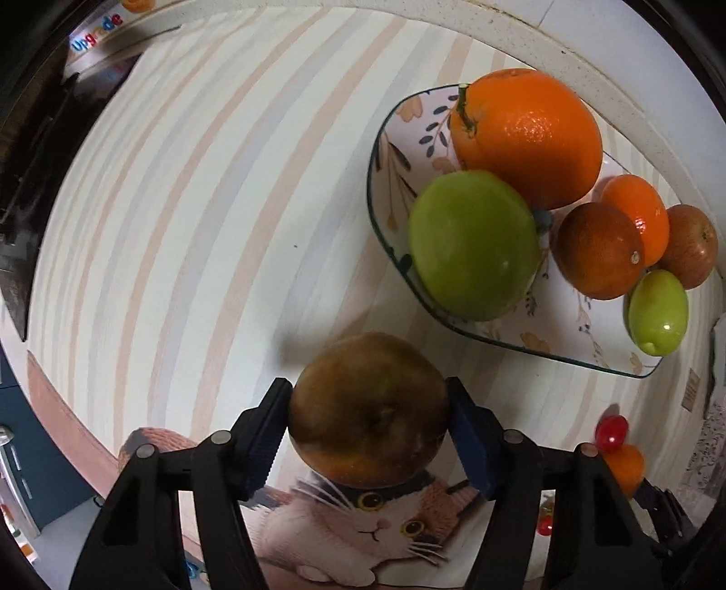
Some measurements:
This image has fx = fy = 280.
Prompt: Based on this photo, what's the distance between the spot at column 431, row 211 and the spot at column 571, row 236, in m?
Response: 0.087 m

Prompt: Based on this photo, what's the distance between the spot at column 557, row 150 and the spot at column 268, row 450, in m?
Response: 0.155 m

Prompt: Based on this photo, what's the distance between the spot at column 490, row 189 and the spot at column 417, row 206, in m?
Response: 0.028 m

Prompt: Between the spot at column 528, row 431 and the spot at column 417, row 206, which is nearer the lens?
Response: the spot at column 417, row 206

